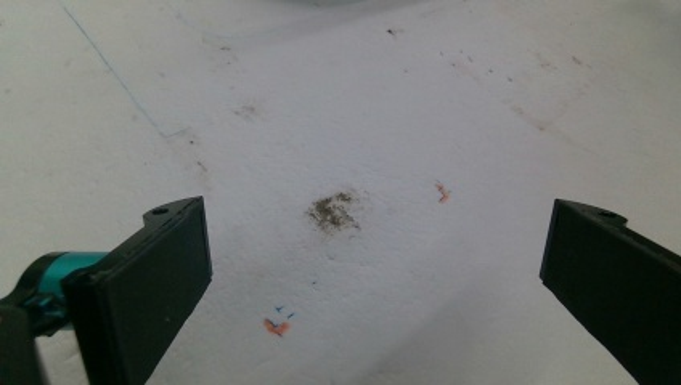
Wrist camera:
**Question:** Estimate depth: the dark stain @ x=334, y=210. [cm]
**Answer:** about 15.7 centimetres

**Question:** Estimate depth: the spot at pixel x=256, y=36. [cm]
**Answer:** about 22.0 centimetres

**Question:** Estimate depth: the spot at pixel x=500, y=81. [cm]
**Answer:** about 23.5 centimetres

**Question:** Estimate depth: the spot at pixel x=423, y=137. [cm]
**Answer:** about 19.3 centimetres

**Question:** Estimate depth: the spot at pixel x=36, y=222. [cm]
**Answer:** about 13.2 centimetres

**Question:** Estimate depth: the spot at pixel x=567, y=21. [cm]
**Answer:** about 30.5 centimetres

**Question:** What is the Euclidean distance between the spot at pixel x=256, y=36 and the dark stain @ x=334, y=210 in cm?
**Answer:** about 13.4 centimetres

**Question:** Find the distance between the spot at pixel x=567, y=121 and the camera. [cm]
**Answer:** about 22.3 centimetres

